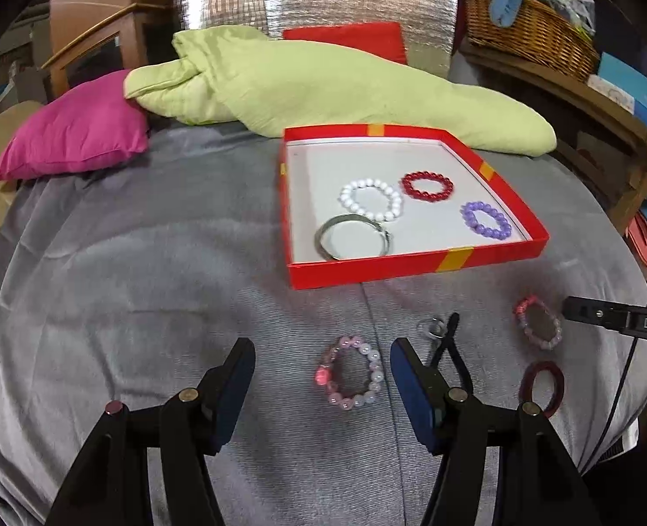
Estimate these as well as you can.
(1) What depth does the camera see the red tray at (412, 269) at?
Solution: 0.205 metres
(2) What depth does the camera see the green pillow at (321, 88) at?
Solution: 0.352 metres
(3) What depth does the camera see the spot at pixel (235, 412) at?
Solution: 0.078 metres
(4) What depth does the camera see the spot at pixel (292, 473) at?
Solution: 0.120 metres
